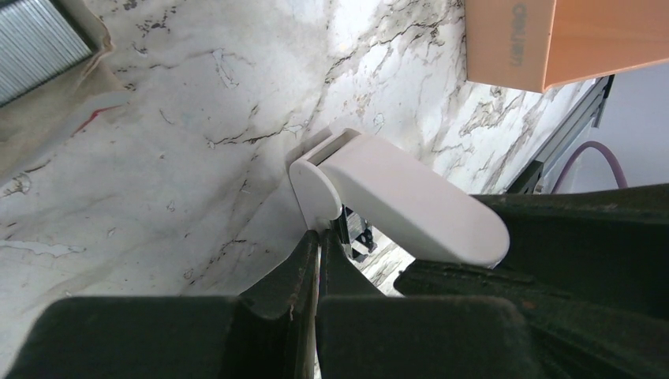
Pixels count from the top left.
**How far away from the viewer does the surface at (249, 18) sit?**
Somewhere near 100 millimeters.

**Distance of the surface at (231, 193) relative to the surface at (249, 18)?**
approx 56 millimeters

**Tell me: the surface at (69, 109) or the surface at (390, 189), which is nearer the camera?**
It's the surface at (69, 109).

**I'd like the distance from the camera to the surface at (473, 282).**
89 millimeters or so.

**Is the surface at (104, 147) nearer than 200 millimeters to the camera or not?**
yes

**which is nearer, the surface at (467, 44) or the surface at (231, 193)**
The surface at (231, 193), it seems.

**Calculate the distance from the surface at (69, 109) to the surface at (390, 189).**
It comes to 86 millimeters.

